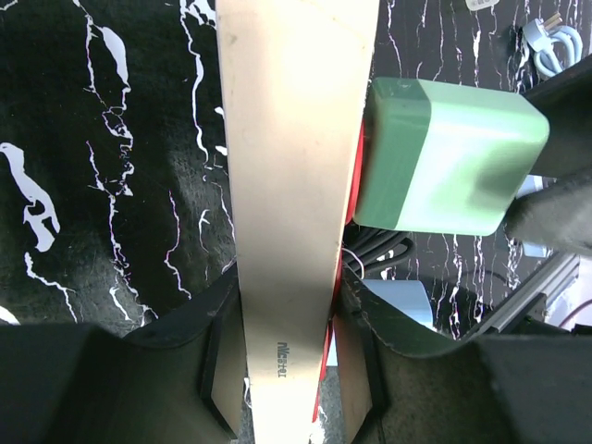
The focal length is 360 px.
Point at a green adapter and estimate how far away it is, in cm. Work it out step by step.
Location: (450, 154)
Opposite edges: (365, 150), (530, 169)
Size in pixels = √((530 - 365)² + (169 - 150)²) = 166 px
True size ≈ 4.4 cm
Depth = focal length · true size / size in pixels = 360 · 4.4 / 166 = 9.5 cm
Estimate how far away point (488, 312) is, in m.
0.52
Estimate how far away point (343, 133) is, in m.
0.08
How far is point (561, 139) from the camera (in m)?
0.12
